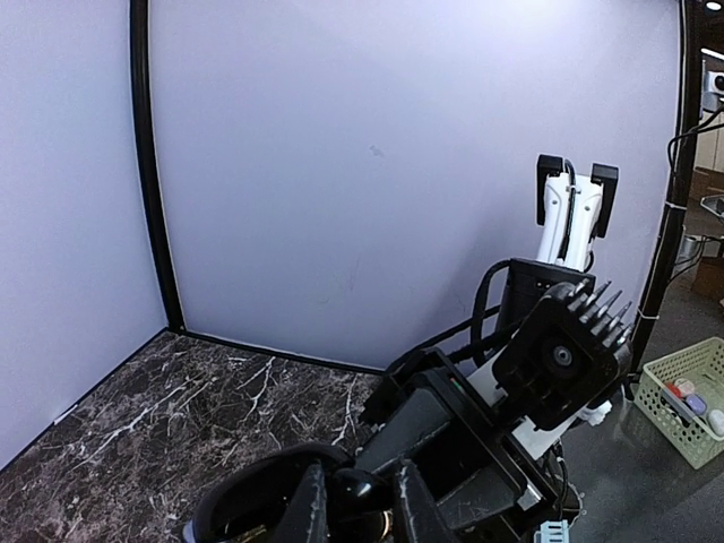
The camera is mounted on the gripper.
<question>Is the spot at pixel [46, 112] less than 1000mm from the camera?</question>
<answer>Yes.</answer>
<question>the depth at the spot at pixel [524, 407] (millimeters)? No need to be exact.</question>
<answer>127mm.</answer>
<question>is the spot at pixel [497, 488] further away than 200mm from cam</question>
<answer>No.</answer>
